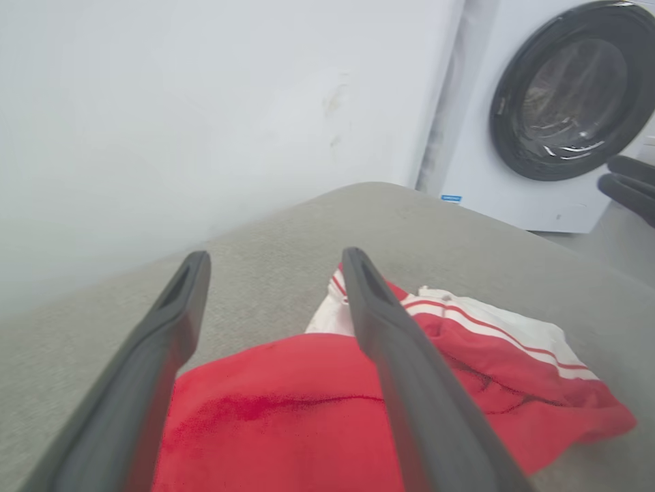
How far off is the point at [494, 327] from whoever took this picture, in mm?
I'd say 253 mm.
depth of the point at [482, 257]
(Unit: mm)
440 mm.
So how far away from us is the point at [625, 419] in this picture, in mm?
Depth: 239 mm.
How far away does the point at [98, 67] sit from the point where this was shot, in mm?
Maybe 367 mm.
When you look at this photo, can you tell me which of the two, the point at [206, 452] or the point at [540, 437], is positioned farther away from the camera that took it?
The farther one is the point at [540, 437].
How far is the point at [276, 98] from where the picture was taken, in mm?
It's roughly 589 mm from the lens.
